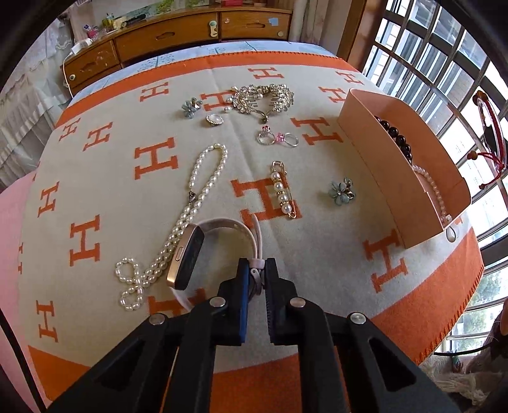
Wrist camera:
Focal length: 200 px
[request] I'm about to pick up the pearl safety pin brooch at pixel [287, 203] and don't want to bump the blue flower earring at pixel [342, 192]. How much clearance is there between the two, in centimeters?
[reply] 3.3 centimeters
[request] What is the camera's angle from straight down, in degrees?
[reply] 26°
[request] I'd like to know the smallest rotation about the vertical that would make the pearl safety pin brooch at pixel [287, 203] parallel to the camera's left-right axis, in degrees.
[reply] 83°
